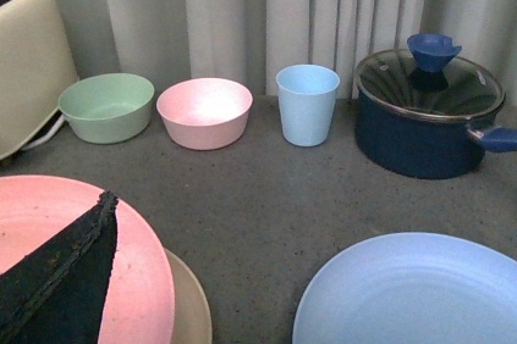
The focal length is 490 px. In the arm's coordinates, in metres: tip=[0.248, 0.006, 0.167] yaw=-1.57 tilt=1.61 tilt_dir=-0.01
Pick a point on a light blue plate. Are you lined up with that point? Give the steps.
Light blue plate: pixel (421, 327)
Where the gripper would land if lowered vertically: below the image
Gap right in the image ≈ 0.099 m
Gap up in the image ≈ 0.175 m
Image right, in the arm's axes = (cos(yaw), sin(yaw)) = (cos(-1.57), sin(-1.57)) = (0.001, -1.000)
Image up, in the arm's axes = (-sin(yaw), cos(yaw)) = (1.000, 0.001)
Move = gap right * image right + gap up * image up = 0.099 * (0.001, -1.000) + 0.175 * (1.000, 0.001) = (0.175, -0.099) m
New position = tip + move = (0.248, 0.006) + (0.175, -0.099) = (0.423, -0.093) m
Distance to move = sqrt(0.175^2 + (-0.099)^2) = 0.201 m
Lined up (within 0.02 m)? 0.201 >= 0.02, so no
